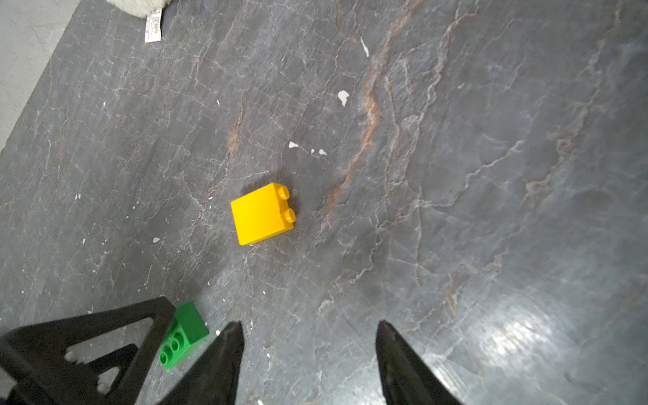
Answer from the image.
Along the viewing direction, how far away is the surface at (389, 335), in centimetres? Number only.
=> 8.2
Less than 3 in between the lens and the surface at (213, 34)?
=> no
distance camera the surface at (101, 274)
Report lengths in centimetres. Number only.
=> 24.2
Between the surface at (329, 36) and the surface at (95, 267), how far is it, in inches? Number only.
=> 12.5
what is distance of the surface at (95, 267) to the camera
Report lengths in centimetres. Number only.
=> 24.7
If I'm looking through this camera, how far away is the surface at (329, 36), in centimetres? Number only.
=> 16.7
